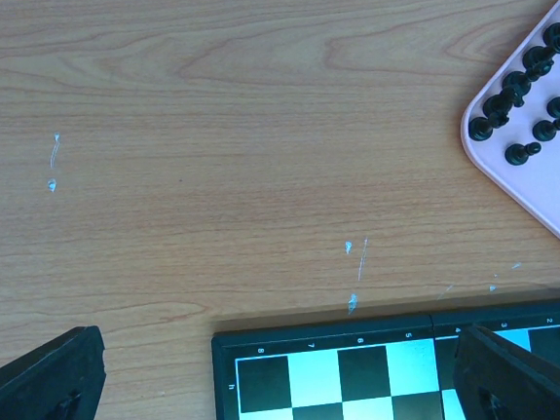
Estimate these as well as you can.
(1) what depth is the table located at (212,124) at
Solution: Its depth is about 10.5 inches.
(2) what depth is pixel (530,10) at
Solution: Its depth is about 11.6 inches.
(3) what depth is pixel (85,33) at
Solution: Its depth is about 10.6 inches.
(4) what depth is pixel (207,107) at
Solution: Its depth is about 10.5 inches.
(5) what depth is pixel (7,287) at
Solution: Its depth is about 9.6 inches.
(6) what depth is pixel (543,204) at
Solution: Its depth is about 10.7 inches.
